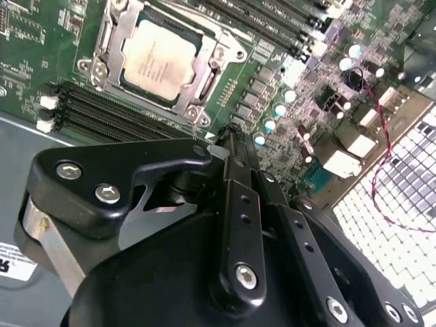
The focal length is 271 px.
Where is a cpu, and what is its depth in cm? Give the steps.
Location: (162, 58)
Edge pixels: (125, 44), (192, 77)
Apparent span = √((192 − 125)² + (77 − 44)²) = 75 px
Physical span ≈ 4.8 cm
Distance = focal length × physical span ÷ apparent span = 271 × 4.8 ÷ 75 = 17.3 cm
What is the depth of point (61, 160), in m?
0.076
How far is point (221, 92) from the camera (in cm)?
20.1
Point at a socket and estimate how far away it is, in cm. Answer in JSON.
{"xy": [204, 73], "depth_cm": 18.7}
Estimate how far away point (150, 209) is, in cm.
10.5
